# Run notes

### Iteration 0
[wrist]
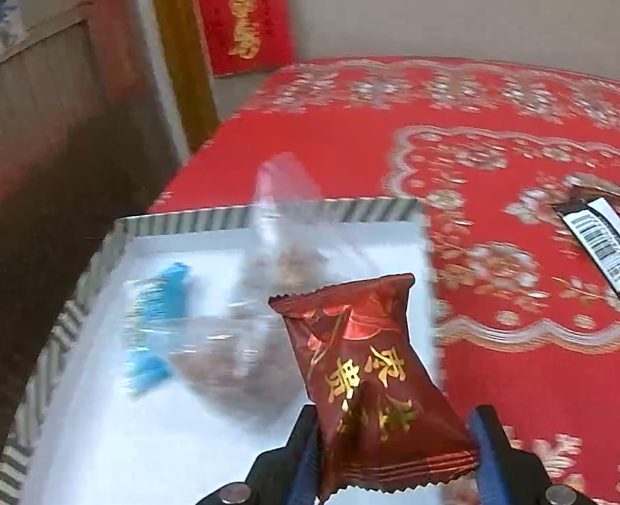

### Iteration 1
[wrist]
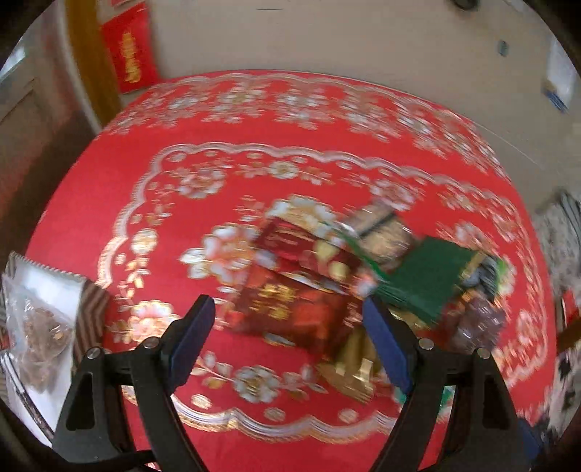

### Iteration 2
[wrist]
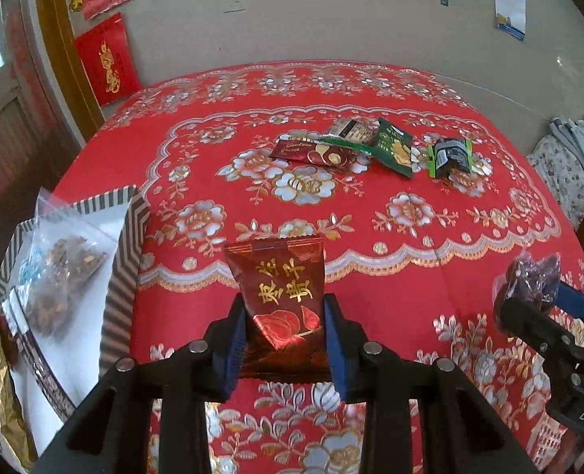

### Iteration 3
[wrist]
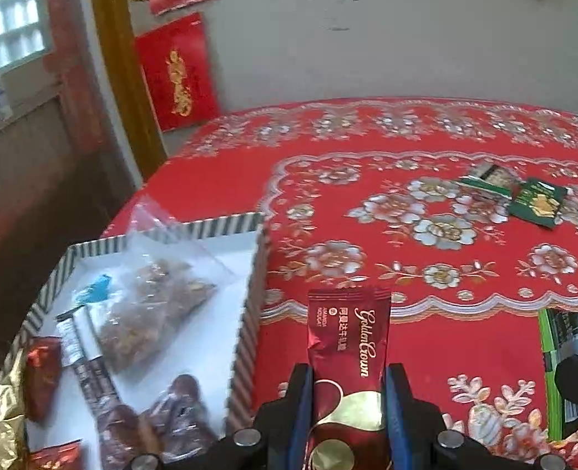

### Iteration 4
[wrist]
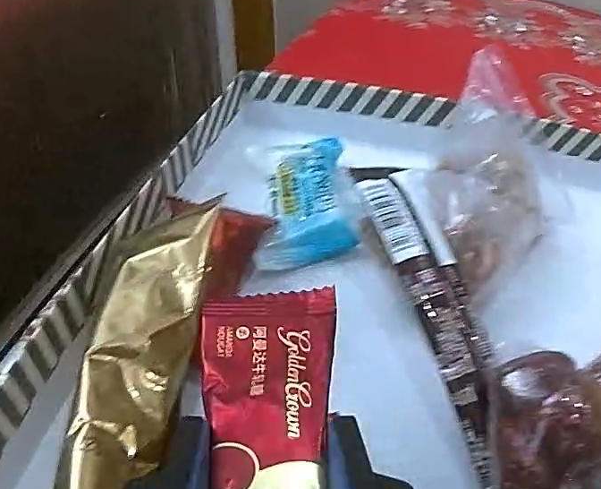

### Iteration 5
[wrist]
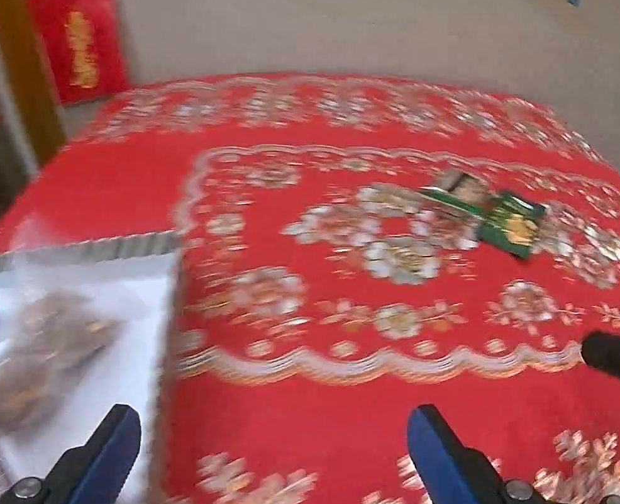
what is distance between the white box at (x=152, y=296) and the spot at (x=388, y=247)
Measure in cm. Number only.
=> 17.6
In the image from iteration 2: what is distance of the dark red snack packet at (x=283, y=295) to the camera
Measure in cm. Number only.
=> 10.9
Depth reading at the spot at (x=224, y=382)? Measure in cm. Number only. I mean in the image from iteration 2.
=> 6.6
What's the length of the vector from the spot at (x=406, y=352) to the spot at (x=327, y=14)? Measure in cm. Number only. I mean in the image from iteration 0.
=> 67.5
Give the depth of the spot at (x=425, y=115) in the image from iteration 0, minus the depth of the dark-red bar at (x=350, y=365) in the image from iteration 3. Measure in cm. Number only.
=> 32.3
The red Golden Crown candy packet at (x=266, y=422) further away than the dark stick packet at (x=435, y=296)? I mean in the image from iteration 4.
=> Nope
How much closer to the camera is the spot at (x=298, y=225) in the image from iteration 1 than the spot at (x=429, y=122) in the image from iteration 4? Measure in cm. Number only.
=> 10.6
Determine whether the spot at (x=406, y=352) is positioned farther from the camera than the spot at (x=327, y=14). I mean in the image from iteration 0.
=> Nope
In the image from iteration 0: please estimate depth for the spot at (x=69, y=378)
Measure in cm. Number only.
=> 22.2
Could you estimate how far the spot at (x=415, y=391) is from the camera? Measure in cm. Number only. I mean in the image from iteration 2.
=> 6.0
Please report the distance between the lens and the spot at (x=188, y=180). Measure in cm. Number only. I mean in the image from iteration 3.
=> 46.4
